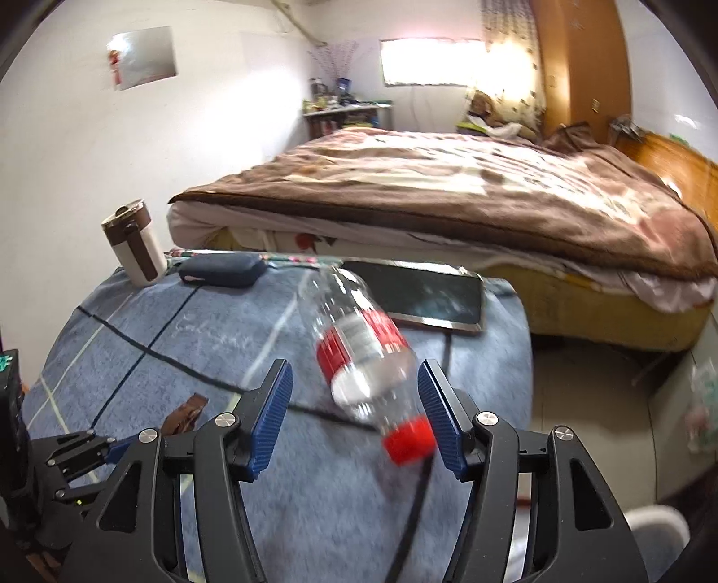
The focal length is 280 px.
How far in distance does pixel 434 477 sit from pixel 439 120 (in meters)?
2.736

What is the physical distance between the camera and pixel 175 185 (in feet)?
3.962

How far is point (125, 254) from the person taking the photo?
32.5 centimetres

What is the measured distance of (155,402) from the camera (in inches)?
8.00

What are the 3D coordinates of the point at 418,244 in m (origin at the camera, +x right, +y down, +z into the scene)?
(0.139, -0.111, 0.556)

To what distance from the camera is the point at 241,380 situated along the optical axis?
21.9 centimetres

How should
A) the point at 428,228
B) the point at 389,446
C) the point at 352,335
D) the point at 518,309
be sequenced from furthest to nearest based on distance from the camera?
the point at 428,228 → the point at 518,309 → the point at 352,335 → the point at 389,446

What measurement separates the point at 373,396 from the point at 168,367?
218mm

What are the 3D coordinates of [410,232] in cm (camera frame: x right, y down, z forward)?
(12.2, -13.4, 55.1)

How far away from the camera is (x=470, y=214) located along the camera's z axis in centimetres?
52.6

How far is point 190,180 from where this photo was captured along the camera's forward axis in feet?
4.252

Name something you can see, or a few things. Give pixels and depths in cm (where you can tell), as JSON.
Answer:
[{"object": "dark tablet", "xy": [422, 298], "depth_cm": 26.3}, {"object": "empty clear plastic bottle", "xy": [363, 354]}]

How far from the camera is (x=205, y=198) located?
667mm

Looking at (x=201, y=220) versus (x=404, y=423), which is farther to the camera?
(x=201, y=220)

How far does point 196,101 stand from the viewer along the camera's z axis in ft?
3.680

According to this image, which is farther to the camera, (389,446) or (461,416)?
(389,446)

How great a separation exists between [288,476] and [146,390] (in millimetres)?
179

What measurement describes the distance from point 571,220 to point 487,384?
23.45 inches
